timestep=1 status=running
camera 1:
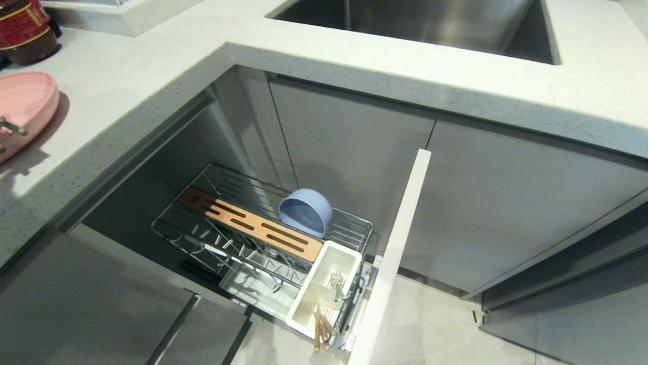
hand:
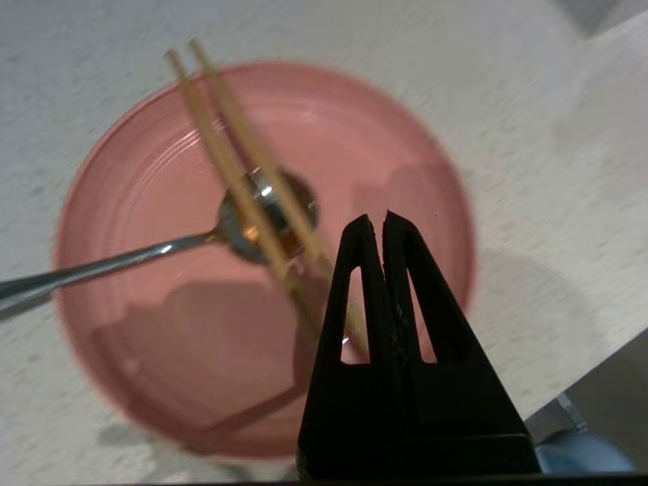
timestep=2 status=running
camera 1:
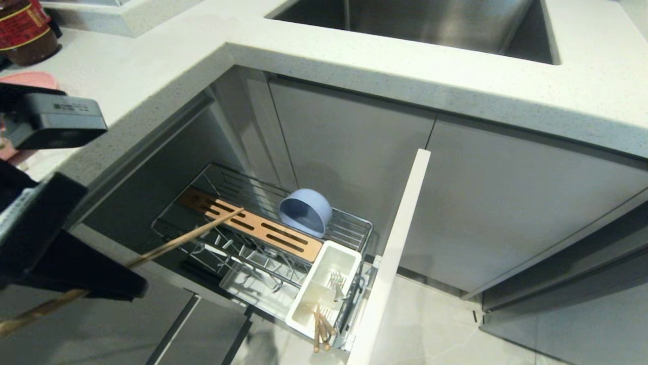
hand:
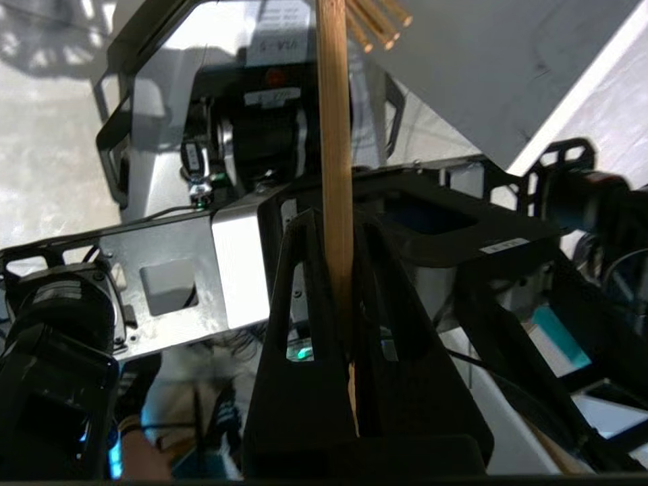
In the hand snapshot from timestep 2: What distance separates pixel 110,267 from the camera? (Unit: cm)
43.6 cm
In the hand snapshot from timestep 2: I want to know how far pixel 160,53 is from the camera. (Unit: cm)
64.7 cm
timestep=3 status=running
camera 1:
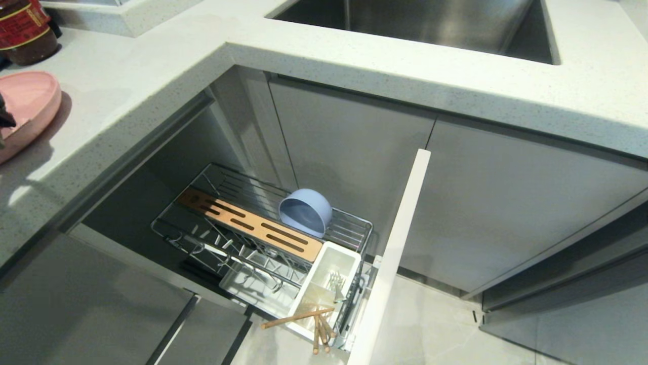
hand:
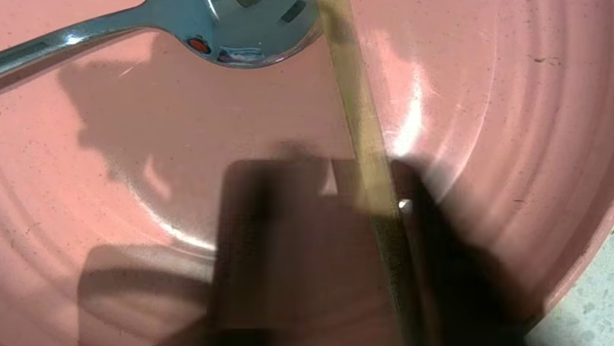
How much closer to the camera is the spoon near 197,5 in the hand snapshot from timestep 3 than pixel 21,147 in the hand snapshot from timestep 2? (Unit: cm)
73.9 cm
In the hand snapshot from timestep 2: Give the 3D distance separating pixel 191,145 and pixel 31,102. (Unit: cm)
38.2 cm
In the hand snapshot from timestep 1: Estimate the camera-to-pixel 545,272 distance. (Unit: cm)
23.5 cm
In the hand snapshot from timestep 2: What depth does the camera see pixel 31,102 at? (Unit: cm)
83.7 cm
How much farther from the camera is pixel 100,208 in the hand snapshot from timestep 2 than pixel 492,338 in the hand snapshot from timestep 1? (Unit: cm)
79.4 cm
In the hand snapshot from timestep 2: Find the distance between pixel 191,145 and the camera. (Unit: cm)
74.8 cm
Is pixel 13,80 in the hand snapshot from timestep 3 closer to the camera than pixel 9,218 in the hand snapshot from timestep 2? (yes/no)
yes
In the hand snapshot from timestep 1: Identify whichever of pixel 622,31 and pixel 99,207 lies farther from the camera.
pixel 622,31
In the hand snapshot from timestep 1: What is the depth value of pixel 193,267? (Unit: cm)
22.9 cm
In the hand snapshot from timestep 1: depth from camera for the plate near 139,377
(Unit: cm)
20.3 cm
